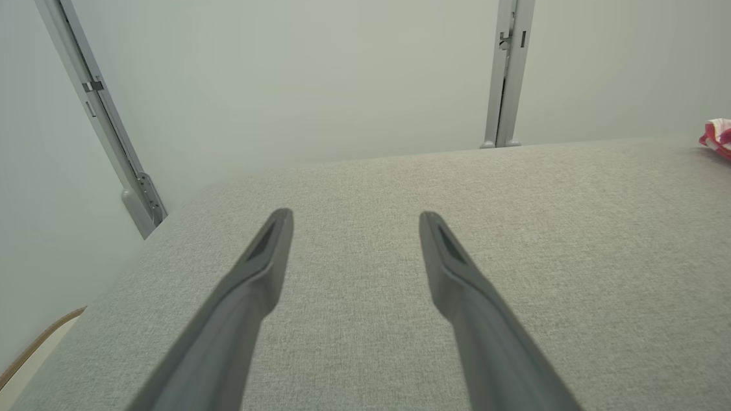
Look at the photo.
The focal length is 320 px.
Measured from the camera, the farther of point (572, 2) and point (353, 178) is point (572, 2).
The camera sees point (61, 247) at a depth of 57.2 cm.
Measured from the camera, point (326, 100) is 79.6 cm away.
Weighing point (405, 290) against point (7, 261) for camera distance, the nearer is point (405, 290).
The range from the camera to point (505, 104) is 81.8 cm.
